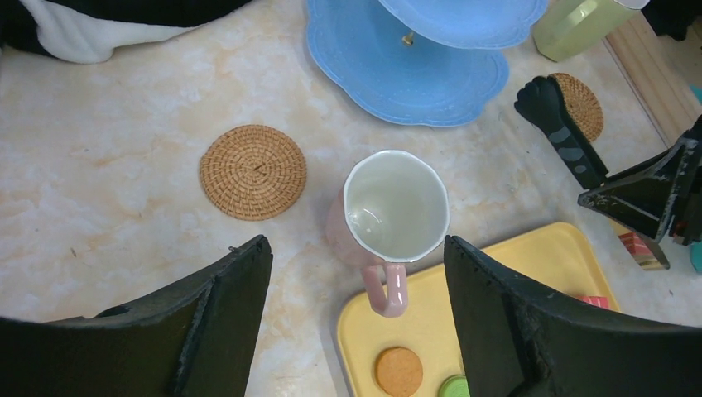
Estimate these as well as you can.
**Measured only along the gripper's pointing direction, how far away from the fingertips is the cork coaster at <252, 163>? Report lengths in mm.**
About 169 millimeters along the axis.

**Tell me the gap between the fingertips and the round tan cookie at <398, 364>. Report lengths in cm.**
I'd put it at 21.9 centimeters.

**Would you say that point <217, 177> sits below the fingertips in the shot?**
No.

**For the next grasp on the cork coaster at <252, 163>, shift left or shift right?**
For the cork coaster at <252, 163>, it's left.

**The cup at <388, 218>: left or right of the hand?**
From what I can see, right.

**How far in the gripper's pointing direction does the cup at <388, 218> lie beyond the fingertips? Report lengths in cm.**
Estimated 13.1 centimeters.

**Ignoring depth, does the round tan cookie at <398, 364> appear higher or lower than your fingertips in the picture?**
In the picture, the round tan cookie at <398, 364> appears lower than the fingertips.

